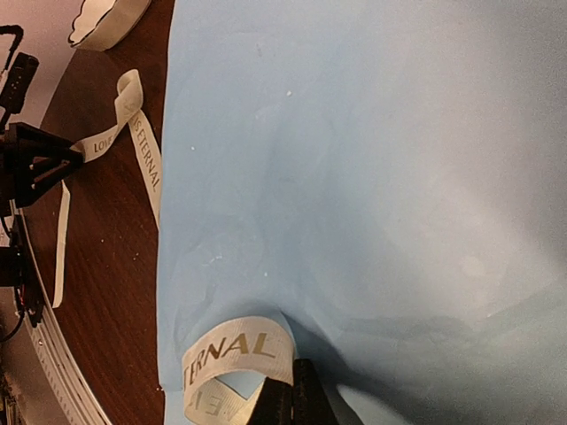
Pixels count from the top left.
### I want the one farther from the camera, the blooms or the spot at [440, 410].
not found

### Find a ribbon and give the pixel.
[235, 350]

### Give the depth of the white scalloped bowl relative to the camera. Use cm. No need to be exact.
23

